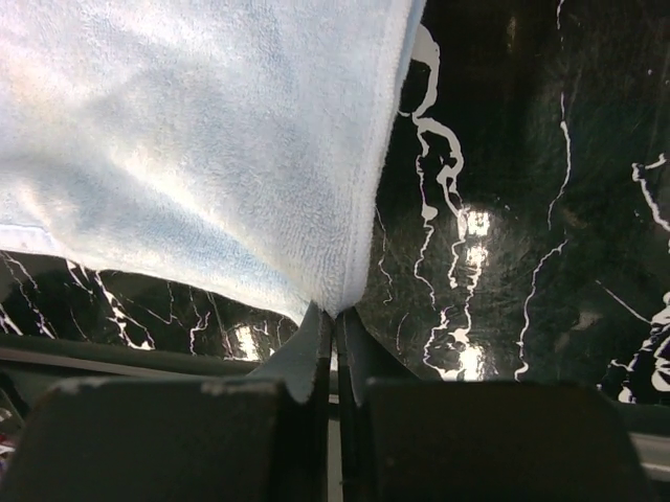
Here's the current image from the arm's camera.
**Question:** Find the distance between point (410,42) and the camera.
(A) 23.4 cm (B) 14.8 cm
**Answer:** B

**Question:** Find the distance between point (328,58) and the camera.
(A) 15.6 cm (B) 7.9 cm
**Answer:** A

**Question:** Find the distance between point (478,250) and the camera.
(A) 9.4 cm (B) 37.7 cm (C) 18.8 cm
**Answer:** C

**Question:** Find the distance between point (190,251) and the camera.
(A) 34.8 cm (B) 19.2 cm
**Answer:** B

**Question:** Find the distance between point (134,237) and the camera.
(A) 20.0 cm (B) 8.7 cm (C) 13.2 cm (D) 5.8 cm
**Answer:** A

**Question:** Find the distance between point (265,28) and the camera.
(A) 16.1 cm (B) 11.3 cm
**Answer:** A

